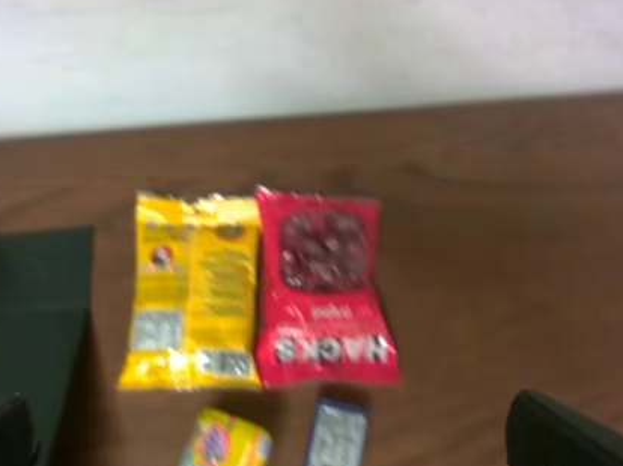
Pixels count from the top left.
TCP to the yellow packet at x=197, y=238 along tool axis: 31.3 cm
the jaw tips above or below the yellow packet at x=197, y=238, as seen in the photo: below
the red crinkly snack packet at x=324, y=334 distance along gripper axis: 25.1 cm
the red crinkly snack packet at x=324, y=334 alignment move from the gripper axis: 4.7 cm right and 14.8 cm down
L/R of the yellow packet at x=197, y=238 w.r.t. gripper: left
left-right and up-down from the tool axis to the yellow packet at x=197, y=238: 5.7 cm left and 9.2 cm down
